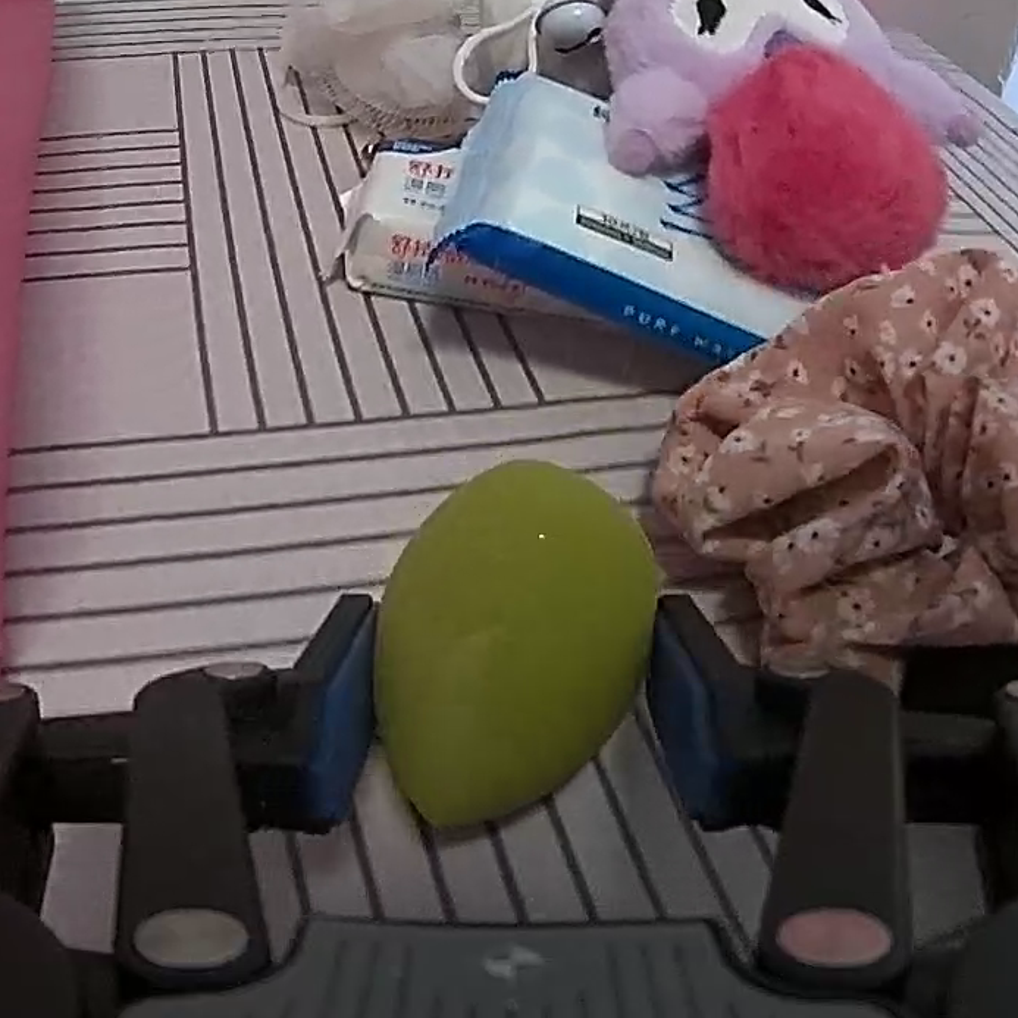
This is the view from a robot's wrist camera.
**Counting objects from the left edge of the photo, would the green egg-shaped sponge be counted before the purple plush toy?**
Yes

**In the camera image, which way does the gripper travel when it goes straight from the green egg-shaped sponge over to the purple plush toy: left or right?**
Right

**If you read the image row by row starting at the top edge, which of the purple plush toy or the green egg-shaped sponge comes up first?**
The purple plush toy

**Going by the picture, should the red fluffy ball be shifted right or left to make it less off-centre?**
Left

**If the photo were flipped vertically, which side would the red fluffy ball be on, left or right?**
Right

